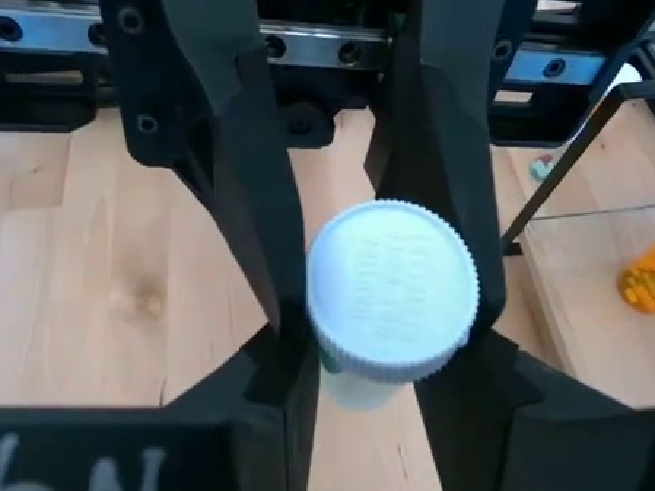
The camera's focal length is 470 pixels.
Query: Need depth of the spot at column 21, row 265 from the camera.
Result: 15.1 inches
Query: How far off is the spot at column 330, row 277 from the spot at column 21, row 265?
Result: 16.0 inches
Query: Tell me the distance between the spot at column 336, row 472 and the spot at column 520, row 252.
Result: 8.9 inches
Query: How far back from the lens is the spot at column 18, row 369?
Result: 13.6 inches
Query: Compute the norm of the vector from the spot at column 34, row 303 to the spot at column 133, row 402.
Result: 4.6 inches
